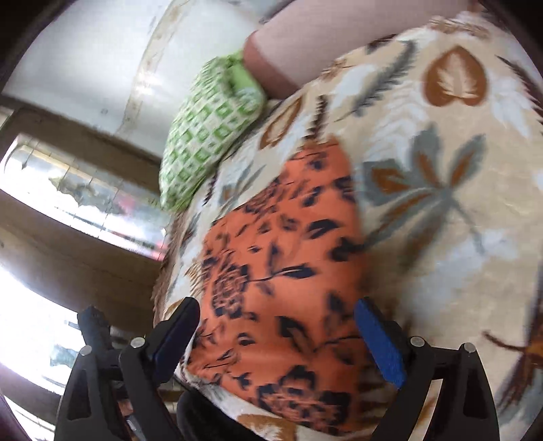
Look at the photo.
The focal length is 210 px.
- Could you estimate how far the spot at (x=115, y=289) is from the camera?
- It's 78.2 centimetres away.
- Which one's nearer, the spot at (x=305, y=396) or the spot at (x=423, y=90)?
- Looks like the spot at (x=305, y=396).
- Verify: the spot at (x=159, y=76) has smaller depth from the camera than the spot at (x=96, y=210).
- Yes
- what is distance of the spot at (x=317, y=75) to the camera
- About 41.4 centimetres.
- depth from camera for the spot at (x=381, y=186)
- Looks like 18.9 centimetres.
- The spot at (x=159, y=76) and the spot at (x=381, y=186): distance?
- Straight line: 108.7 centimetres.
